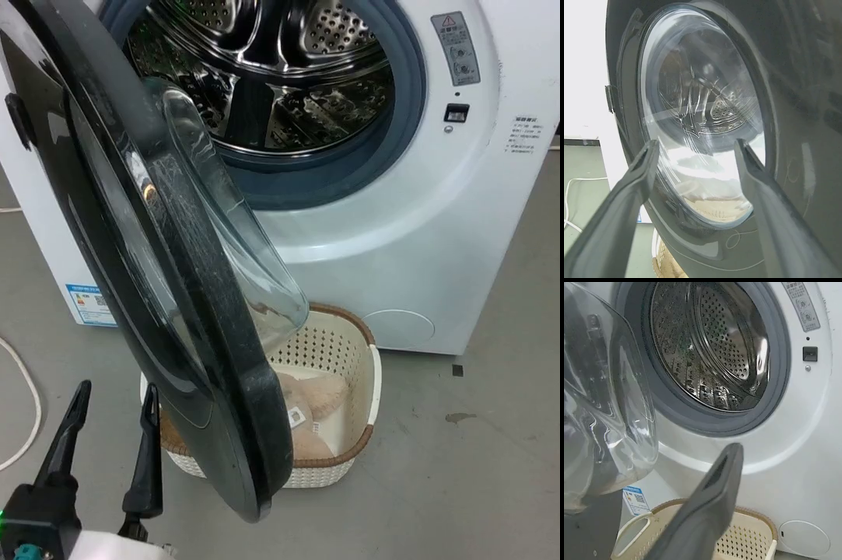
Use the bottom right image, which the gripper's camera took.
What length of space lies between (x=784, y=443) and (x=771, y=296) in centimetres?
24.1

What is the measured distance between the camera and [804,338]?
1.296ft

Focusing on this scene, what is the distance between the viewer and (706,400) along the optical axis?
2.023 feet

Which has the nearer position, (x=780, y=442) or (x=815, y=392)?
(x=815, y=392)

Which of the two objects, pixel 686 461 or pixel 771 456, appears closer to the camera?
pixel 771 456

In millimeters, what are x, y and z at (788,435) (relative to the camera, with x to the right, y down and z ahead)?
(147, 25, 480)

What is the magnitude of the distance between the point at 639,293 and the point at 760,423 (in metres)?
0.310

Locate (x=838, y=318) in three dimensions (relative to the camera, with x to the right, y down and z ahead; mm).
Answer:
(171, -136, 340)

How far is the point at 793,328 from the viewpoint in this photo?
39.8cm

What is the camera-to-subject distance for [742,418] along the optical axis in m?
0.535

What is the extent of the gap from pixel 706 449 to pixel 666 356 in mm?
210

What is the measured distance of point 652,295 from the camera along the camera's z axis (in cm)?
58.2

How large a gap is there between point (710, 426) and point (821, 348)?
0.273 meters

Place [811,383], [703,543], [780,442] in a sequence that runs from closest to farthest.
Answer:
1. [703,543]
2. [811,383]
3. [780,442]

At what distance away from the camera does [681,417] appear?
61.2 cm

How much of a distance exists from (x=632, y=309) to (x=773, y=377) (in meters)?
0.289

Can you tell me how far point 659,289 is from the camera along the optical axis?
591 mm

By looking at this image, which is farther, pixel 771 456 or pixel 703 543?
pixel 771 456

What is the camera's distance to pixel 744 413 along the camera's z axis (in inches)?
21.39

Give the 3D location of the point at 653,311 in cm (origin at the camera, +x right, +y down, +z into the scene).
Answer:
(-8.9, -21.1, 60.4)

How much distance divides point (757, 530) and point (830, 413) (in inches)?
12.54

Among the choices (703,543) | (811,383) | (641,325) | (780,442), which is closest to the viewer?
(703,543)

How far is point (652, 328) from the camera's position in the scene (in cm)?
62.4
